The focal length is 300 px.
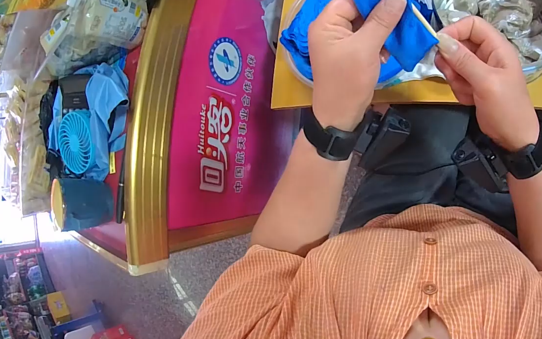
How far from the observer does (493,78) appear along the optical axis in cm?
18.3

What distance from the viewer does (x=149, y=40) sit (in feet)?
1.234

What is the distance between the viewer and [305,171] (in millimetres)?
307

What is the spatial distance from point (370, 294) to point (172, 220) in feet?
1.075

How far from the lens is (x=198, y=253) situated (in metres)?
1.256

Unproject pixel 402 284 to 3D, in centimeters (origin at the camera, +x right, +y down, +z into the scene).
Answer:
(10.8, 9.8, 22.4)

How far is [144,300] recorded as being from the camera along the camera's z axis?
4.799ft

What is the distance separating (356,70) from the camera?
225 millimetres

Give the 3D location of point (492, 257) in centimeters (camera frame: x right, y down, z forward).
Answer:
(19.9, 8.1, 21.3)

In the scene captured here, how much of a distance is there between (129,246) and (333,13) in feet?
1.210

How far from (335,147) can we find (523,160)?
17.9cm

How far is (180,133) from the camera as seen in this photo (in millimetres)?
464

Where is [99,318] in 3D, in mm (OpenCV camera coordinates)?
(-1285, 961, 1688)

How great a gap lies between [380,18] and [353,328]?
245mm

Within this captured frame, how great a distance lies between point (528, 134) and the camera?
0.613 ft

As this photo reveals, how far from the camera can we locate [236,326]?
0.229 metres
